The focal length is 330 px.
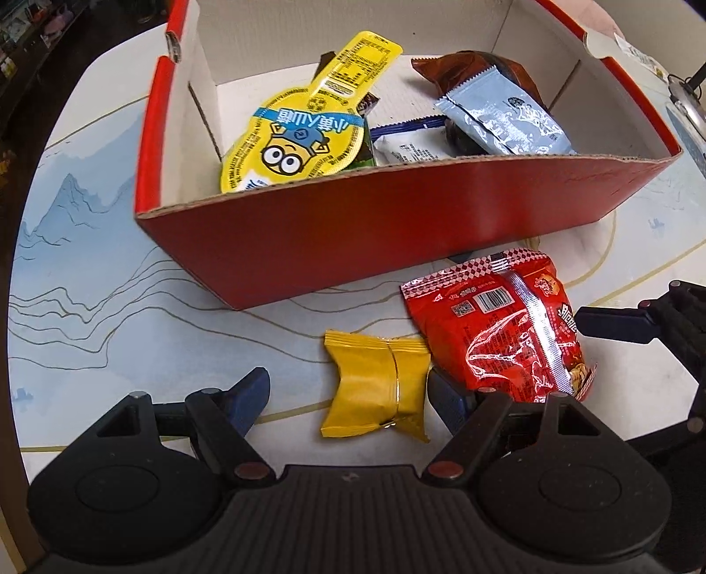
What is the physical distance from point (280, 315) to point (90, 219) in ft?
0.574

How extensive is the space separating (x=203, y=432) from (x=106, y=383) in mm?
146

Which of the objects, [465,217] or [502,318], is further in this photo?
[502,318]

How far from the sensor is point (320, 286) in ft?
0.577

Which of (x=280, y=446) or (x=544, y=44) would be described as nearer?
(x=280, y=446)

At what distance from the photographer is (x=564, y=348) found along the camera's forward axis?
0.148 metres

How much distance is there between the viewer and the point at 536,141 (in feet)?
0.519

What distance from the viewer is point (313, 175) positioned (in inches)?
5.24

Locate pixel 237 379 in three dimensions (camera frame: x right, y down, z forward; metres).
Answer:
(-0.061, 0.046, 0.168)

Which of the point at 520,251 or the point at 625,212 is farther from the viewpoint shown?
the point at 625,212

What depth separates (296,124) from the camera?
0.136 metres

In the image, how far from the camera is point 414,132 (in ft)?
0.651

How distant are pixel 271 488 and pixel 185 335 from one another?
0.472 ft

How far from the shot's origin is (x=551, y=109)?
213 mm

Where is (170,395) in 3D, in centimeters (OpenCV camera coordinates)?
(-10.2, 5.8, 16.3)

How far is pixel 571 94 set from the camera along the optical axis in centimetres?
18.4

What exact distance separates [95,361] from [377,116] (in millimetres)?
263
